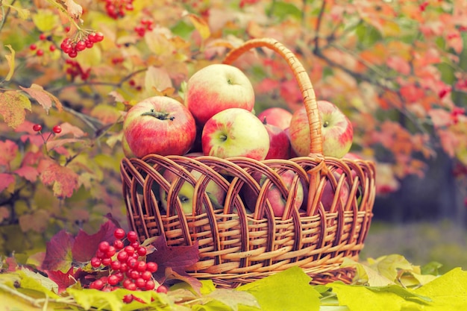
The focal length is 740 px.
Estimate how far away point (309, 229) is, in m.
0.84
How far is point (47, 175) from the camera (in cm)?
90.5
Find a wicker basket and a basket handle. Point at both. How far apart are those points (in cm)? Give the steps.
Wicker basket: at (257, 229), depth ≈ 82.0 cm
Basket handle: at (299, 78), depth ≈ 85.6 cm
Difference across the image ≈ 17.8 cm
Depth difference = 85.6 − 82.0 = 3.6 cm
Distance = √(difference across the image² + depth difference²) = √(17.8² + 3.6²) = 18.2 cm
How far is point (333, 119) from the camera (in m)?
0.90
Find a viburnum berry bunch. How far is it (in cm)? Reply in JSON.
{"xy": [124, 265], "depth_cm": 76.9}
